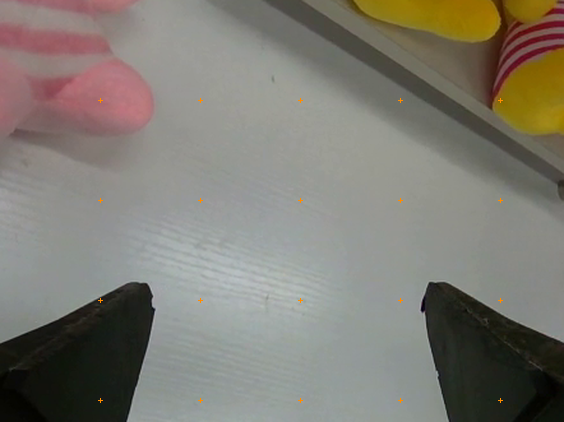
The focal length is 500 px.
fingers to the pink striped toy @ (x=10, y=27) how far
16.2 cm
